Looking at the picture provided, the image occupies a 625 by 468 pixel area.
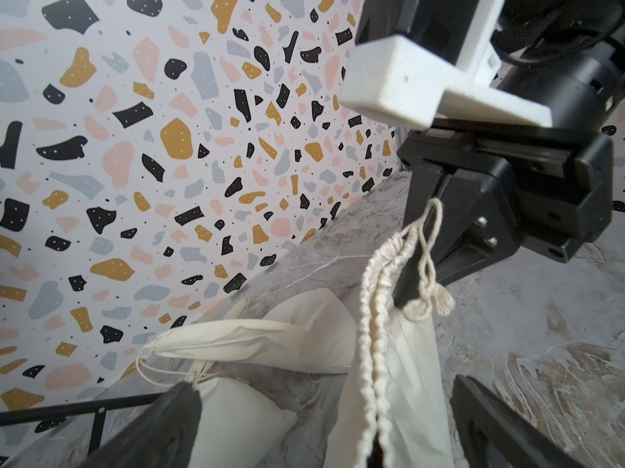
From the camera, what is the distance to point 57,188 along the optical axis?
420mm

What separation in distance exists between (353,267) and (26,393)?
61.4cm

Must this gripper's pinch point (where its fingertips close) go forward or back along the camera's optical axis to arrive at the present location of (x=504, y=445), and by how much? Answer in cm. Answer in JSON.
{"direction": "back", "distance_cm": 2.9}

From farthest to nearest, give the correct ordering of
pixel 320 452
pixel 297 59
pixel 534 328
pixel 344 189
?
pixel 344 189
pixel 297 59
pixel 534 328
pixel 320 452

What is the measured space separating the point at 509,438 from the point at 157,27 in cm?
59.8

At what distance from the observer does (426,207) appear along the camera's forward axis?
0.134 meters

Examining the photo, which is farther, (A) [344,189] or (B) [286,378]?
(A) [344,189]

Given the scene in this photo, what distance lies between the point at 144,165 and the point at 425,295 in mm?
512

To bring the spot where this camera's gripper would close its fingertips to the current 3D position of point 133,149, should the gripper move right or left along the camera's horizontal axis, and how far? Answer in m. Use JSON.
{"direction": "left", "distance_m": 0.305}

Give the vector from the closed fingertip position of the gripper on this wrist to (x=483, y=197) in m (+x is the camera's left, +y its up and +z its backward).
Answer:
(-0.075, 0.069, -0.026)

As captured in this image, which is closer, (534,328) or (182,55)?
(534,328)

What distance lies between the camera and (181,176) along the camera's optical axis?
1.705 ft

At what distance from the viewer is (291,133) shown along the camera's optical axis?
2.086 ft

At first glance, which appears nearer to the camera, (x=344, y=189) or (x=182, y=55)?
(x=182, y=55)

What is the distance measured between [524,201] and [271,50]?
22.78 inches

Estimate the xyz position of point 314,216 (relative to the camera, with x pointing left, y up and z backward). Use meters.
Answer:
(-0.008, 0.045, -0.745)

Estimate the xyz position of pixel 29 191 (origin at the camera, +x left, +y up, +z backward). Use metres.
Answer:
(0.407, 0.058, -0.403)

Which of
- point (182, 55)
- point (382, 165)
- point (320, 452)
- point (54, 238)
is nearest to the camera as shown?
point (320, 452)

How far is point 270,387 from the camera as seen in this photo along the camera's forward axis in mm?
430

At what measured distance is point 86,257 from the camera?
461 millimetres

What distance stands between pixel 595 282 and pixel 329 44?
688 mm

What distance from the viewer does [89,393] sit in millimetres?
514

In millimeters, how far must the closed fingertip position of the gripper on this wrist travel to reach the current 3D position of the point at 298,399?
364

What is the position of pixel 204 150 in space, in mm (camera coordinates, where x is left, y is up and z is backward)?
(211, 152, -533)

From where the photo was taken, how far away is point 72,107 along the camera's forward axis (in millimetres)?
410

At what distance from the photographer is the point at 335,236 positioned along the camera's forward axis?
695mm

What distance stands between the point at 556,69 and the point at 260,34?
1.794 ft
